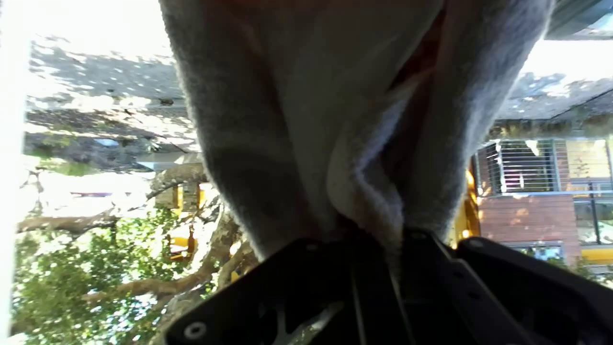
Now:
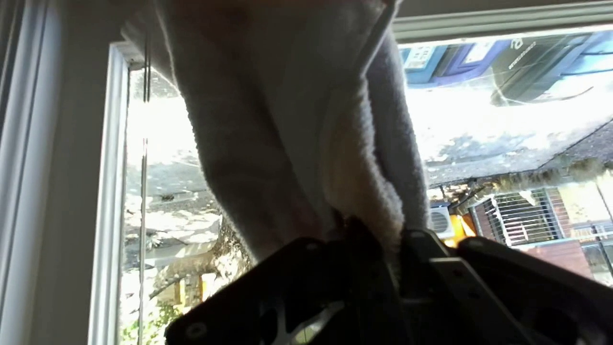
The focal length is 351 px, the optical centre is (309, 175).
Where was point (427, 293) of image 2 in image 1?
on the gripper
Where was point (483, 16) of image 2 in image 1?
out of view
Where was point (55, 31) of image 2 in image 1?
out of view
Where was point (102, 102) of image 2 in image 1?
out of view
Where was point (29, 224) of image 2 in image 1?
out of view
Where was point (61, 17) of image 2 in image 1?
out of view
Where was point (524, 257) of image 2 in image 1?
on the gripper
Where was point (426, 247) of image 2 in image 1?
on the gripper
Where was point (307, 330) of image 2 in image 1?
moved
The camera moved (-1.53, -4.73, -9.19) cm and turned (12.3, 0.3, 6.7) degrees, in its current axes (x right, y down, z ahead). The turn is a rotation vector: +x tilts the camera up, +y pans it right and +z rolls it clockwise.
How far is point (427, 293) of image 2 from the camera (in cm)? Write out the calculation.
In image 1: it moves with the camera, so can't triangulate
Depth ≈ 10.3 cm
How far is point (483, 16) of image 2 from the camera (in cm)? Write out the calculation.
In image 1: out of view, so can't triangulate
Depth ≈ 35.3 cm
